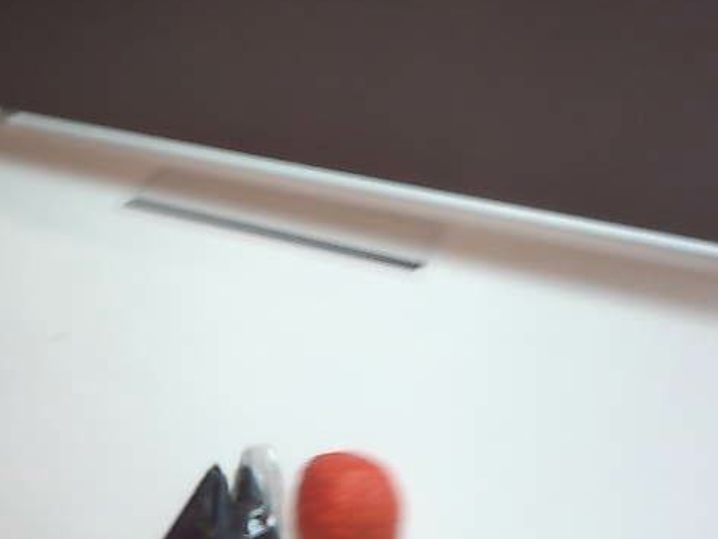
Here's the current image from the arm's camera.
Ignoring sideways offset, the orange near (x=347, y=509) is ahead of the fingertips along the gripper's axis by 212mm.
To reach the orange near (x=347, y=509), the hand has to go right.
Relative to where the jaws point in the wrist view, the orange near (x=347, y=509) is 307mm down.
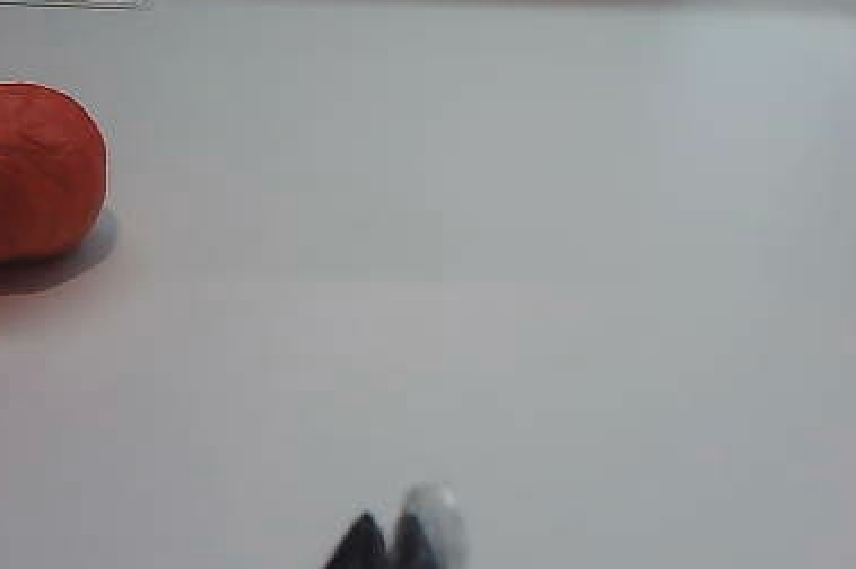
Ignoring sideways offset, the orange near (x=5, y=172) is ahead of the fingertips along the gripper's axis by 256mm.
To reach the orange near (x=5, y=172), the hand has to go left.
